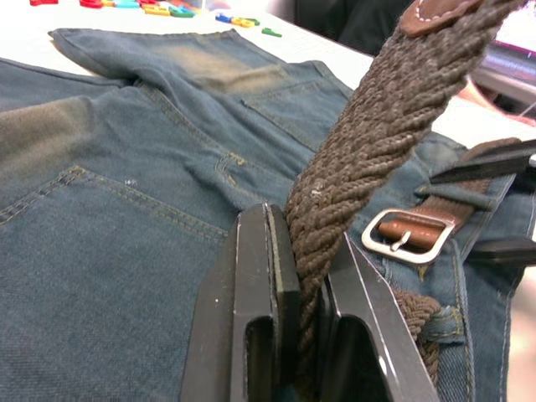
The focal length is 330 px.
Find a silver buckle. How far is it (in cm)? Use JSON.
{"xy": [391, 250], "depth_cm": 19.6}
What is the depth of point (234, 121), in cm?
30.2
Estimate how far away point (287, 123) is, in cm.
32.1
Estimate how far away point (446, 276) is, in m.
0.181
